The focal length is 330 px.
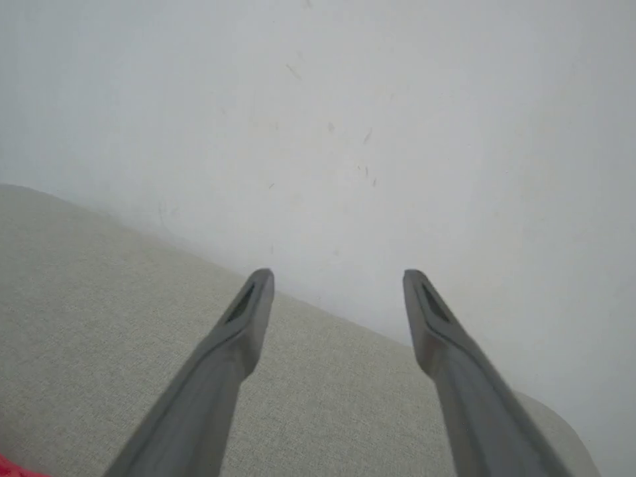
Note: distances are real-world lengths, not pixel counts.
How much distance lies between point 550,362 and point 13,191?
995 millimetres

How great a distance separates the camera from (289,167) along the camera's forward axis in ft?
1.88

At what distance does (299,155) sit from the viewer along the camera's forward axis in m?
0.56

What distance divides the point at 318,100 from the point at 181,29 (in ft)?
0.89

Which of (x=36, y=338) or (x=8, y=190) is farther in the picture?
(x=8, y=190)

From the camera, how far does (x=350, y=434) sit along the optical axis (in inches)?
12.60

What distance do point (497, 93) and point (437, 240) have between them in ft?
0.77

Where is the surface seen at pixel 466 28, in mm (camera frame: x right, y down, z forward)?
(199, -284, 418)

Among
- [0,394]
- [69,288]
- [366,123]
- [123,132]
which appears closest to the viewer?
[0,394]

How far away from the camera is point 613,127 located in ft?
1.30

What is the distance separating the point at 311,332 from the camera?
0.45 metres

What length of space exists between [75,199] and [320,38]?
0.67m

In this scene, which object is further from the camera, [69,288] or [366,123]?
[366,123]

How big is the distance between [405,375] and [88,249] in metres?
0.48

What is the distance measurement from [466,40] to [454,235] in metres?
0.28

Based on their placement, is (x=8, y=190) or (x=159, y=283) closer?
(x=159, y=283)

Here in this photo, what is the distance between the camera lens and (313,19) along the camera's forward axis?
48.2 centimetres

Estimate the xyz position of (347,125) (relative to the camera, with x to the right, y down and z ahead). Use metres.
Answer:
(0.047, -0.179, 0.515)

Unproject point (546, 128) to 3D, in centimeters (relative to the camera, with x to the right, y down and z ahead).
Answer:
(31.6, -15.3, 42.3)

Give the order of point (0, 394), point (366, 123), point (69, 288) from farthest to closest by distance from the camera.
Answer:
point (366, 123), point (69, 288), point (0, 394)

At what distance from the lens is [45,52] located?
669 mm

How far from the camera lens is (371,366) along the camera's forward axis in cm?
42.1

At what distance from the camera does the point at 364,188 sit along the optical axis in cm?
54.0
